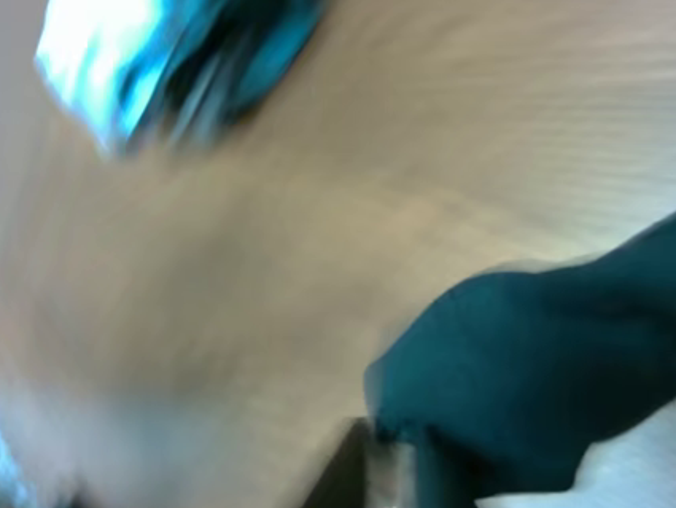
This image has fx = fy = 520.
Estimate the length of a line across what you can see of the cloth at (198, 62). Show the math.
Actual size ≈ 21.8 cm
Opposite edges: (37, 62), (291, 62)
Size in pixels = 291 - 37 = 254 px
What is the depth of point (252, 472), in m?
0.379
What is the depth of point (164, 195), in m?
0.522
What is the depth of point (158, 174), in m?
0.539
